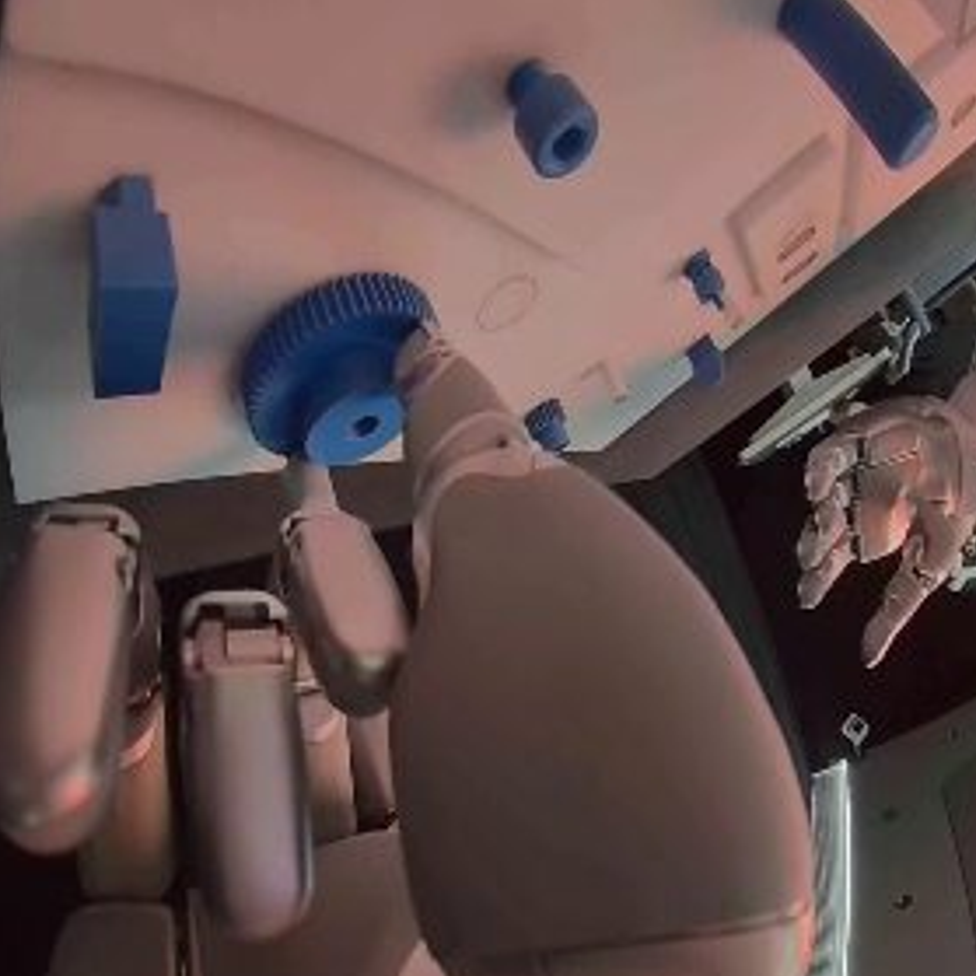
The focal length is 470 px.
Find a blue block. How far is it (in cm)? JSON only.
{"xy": [134, 285], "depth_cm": 5.5}
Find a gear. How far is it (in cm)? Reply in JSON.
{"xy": [337, 365], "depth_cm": 11.1}
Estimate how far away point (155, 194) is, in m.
0.065
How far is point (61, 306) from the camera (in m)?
0.072
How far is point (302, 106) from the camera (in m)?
0.060
